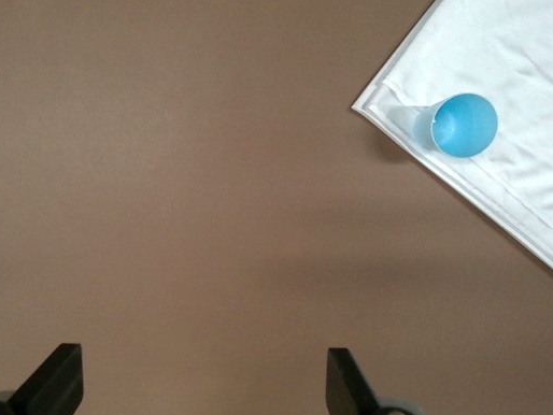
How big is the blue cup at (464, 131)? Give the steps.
Real size ≈ 8.4 cm
Edge pixels: (448, 98), (476, 154)
Size in the image = √((476 - 448)² + (154 - 98)²) = 63 px
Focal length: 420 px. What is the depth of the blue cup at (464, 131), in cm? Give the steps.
Distance = focal length × real size / size in the image = 420 × 8.4 / 63 = 56.0 cm
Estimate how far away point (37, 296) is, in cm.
58.3
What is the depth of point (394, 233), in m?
0.584
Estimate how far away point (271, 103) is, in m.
0.564
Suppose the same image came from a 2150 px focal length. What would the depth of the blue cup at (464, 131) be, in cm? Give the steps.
Distance = focal length × real size / size in the image = 2150 × 8.4 / 63 = 286.7 cm
